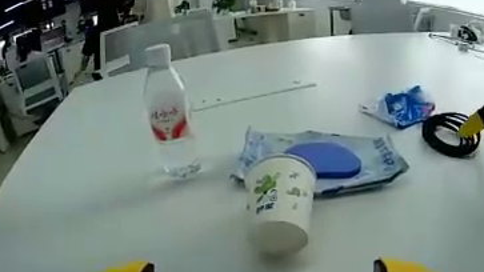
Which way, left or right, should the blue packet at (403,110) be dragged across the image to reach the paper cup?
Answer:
left
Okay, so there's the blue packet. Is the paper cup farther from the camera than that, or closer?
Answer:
closer
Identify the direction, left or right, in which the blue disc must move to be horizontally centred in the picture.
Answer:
left
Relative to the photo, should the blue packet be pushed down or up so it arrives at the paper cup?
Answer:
down
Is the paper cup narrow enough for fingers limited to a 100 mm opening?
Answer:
yes
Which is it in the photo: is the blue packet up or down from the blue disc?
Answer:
up
